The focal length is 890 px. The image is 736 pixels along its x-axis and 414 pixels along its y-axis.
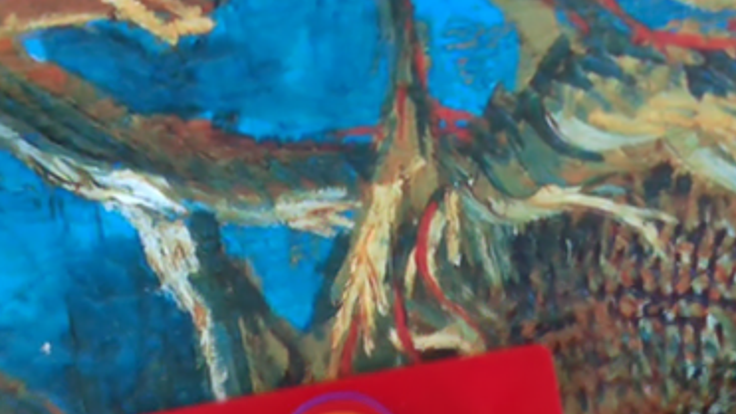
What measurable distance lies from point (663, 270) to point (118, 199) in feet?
0.723

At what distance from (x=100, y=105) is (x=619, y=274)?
0.219m

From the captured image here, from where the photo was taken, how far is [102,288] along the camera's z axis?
1.171ft

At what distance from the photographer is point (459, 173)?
14.27 inches

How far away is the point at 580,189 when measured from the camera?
363 mm

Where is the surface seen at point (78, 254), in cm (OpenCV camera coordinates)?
(-11.7, 1.9, 35.7)

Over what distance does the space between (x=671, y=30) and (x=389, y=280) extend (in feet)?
0.490

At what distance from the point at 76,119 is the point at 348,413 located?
0.160 m

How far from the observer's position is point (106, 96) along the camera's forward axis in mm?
361

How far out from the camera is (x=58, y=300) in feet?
1.168

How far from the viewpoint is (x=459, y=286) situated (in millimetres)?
361

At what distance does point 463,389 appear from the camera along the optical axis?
0.349 m

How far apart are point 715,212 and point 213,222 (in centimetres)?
20.1

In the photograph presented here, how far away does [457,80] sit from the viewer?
364 mm

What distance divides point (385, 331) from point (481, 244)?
2.04 inches

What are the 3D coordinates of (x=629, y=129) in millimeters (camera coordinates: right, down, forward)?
(104, -30, 365)

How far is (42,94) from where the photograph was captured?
1.184ft

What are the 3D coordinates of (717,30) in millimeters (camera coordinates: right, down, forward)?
(138, -69, 368)
